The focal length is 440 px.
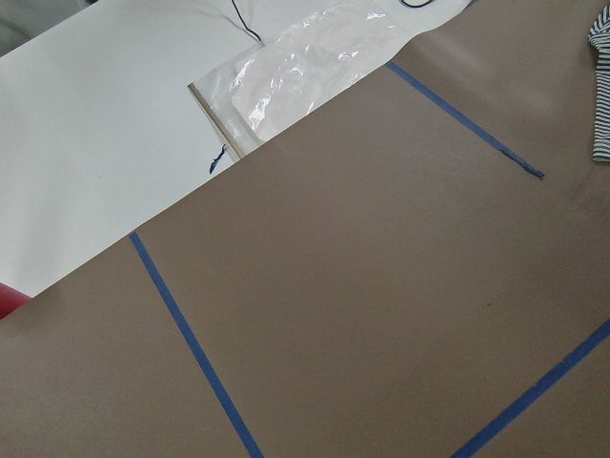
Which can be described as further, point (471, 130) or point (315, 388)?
point (471, 130)

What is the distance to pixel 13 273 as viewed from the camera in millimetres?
675

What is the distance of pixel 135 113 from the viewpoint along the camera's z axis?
2.603 feet

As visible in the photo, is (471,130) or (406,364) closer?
(406,364)

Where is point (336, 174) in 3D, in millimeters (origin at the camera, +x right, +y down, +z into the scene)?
(38, -69, 532)

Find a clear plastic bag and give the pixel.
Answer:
[305, 67]

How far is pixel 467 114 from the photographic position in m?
0.54

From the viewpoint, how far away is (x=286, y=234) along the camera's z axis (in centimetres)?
50.6

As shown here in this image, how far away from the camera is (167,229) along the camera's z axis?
53.7 centimetres

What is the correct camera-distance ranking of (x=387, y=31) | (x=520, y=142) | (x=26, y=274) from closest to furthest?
(x=520, y=142) → (x=26, y=274) → (x=387, y=31)

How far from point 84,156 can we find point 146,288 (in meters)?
0.39

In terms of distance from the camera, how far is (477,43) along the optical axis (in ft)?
1.94

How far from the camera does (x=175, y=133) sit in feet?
2.47

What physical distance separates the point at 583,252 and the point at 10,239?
796mm

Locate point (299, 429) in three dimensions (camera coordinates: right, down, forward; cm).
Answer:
(-0.5, 18.2, 40.8)

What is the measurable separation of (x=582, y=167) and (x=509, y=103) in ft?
0.38

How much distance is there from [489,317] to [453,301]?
36 millimetres

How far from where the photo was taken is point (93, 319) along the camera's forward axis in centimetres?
49.8
